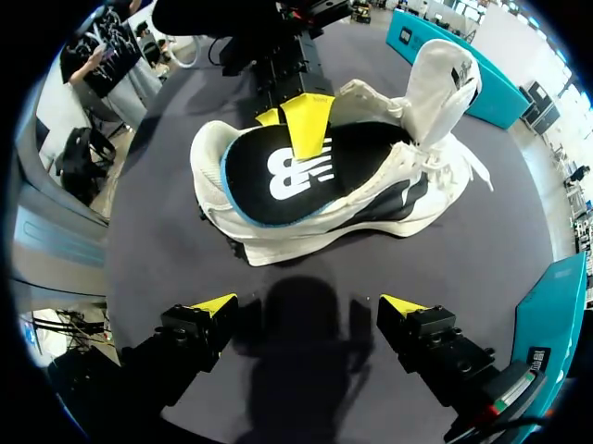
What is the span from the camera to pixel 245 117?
0.235 meters

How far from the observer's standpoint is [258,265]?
0.568ft

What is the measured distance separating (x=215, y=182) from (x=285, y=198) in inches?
1.62

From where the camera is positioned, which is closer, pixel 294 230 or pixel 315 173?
pixel 315 173

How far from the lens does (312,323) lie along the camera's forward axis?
6.57 inches

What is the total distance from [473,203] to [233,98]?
40.6cm

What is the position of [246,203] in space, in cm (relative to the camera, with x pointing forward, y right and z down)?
(8.3, -2.8, -1.1)

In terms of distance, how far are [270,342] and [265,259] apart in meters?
0.082

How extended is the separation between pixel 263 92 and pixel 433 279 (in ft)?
0.766

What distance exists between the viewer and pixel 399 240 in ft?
0.627

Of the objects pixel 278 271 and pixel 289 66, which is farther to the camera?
pixel 278 271

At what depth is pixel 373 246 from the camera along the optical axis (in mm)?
189

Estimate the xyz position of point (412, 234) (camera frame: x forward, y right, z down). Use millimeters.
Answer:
(193, 114, 8)

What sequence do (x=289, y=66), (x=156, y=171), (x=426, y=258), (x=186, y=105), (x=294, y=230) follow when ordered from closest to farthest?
(x=289, y=66), (x=294, y=230), (x=426, y=258), (x=156, y=171), (x=186, y=105)

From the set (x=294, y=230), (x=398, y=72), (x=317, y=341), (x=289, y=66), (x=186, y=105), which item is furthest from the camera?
(x=398, y=72)

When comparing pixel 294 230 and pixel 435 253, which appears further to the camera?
pixel 435 253

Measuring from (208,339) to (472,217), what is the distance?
0.310m

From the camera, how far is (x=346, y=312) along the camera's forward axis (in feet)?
0.559

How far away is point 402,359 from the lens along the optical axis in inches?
2.62

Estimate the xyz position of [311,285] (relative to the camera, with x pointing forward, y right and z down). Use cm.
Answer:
(17.7, 0.2, 5.4)

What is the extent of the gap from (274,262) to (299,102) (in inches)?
5.31

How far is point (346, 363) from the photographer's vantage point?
155 mm

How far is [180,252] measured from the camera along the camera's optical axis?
7.10 inches
